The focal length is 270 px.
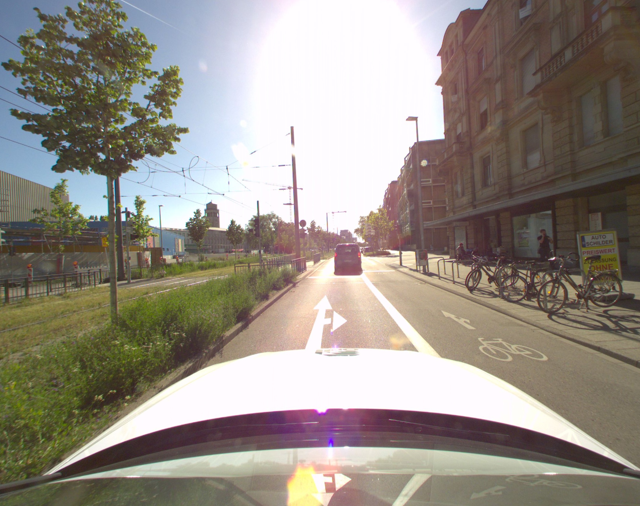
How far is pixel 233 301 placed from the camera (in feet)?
18.8

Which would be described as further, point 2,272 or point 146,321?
point 2,272

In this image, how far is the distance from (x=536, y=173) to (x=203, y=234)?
89.6 ft

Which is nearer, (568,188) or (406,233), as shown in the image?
(568,188)

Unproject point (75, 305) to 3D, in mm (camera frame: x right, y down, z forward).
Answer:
(-7884, 1672, 9057)

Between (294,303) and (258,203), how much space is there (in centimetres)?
1002

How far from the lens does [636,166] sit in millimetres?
7398

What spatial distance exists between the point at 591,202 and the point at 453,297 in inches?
365

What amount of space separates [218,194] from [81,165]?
14472 millimetres

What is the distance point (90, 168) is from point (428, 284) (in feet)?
34.2

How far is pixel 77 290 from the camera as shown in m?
14.1

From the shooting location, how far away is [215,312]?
15.3 feet

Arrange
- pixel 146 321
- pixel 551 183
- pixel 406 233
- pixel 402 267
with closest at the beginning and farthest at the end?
1. pixel 146 321
2. pixel 551 183
3. pixel 402 267
4. pixel 406 233

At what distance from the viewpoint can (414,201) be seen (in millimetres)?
51429

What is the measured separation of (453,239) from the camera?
23.1m

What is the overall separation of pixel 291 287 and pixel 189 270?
17727 millimetres

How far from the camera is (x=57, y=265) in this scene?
25774 mm

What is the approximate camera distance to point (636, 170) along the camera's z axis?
24.3ft

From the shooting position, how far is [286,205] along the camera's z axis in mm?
18244

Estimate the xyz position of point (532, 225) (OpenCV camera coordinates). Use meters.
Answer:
(11.55, -1.48, 13.76)

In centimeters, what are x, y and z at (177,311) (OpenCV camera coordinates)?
(-222, 91, 430)

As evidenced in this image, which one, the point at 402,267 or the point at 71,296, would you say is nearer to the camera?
the point at 71,296

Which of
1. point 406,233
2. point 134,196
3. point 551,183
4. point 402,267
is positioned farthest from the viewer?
point 406,233
